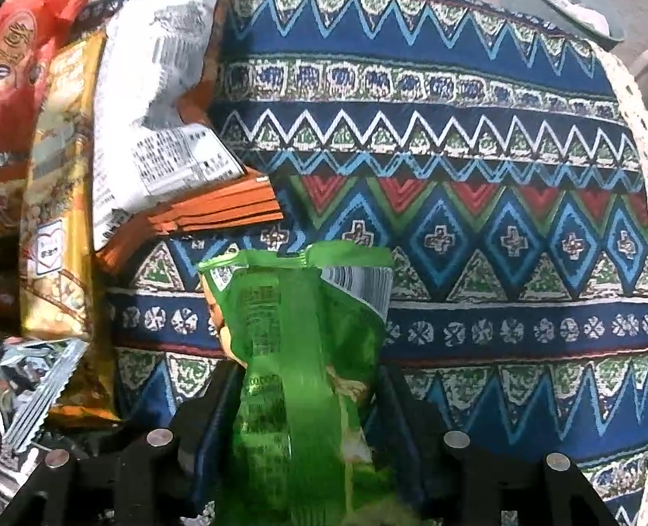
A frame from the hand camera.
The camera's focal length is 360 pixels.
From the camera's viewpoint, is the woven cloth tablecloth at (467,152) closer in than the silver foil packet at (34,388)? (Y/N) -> N
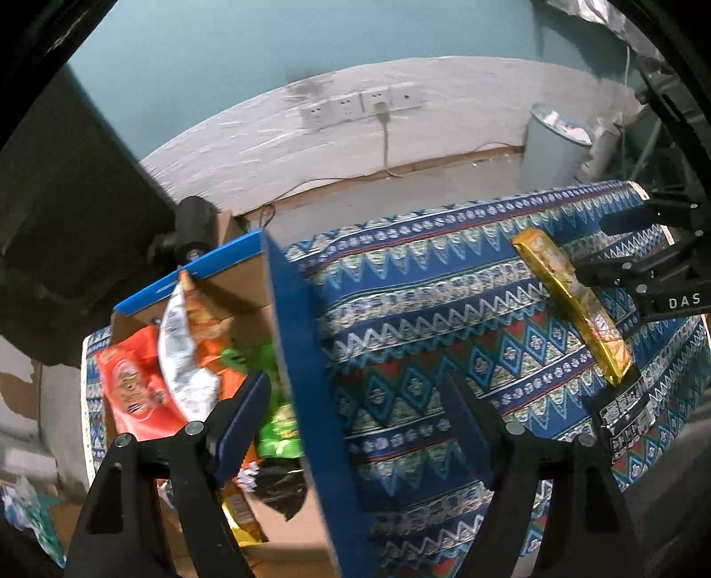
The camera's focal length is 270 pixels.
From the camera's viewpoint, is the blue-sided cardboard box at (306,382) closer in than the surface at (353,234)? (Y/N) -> Y
